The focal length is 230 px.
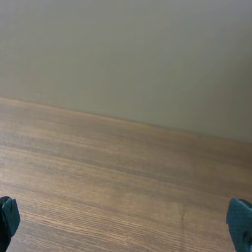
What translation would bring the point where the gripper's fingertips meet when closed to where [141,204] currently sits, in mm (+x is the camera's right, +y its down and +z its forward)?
(25, 88, 260)

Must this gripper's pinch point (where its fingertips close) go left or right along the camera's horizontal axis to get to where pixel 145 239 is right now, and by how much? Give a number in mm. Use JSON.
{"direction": "right", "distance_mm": 28}

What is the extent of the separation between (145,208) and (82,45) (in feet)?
1.354

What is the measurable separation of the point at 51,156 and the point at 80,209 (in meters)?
0.145

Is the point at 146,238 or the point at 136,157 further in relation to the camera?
the point at 136,157

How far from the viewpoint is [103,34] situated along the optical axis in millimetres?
541

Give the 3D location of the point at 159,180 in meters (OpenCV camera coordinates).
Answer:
(0.061, 0.100, 0.416)

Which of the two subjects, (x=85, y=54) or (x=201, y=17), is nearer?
(x=201, y=17)

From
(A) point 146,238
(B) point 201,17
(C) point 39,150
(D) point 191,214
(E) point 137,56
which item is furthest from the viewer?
(E) point 137,56

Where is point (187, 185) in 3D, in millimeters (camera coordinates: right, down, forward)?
(112, 108, 417)

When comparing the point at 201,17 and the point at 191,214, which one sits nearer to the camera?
the point at 191,214

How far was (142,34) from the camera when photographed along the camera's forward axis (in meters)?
0.530

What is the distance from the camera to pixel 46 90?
2.051 feet

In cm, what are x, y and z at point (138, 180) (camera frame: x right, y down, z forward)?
(2.3, 9.8, 40.7)

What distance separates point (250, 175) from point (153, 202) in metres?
0.242

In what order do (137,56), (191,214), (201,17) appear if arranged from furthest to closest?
(137,56), (201,17), (191,214)

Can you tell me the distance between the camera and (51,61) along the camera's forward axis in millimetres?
588

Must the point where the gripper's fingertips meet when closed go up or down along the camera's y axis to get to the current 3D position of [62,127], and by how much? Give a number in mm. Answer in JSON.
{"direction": "up", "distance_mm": 32}

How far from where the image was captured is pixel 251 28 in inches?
19.55

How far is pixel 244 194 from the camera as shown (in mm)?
415

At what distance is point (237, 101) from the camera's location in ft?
1.862

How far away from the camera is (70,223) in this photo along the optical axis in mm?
305

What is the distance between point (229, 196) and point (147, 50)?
363mm

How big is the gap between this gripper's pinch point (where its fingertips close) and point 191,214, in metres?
0.297

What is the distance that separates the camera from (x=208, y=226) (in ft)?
1.104

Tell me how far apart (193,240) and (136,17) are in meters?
0.460

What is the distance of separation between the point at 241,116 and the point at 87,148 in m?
0.397
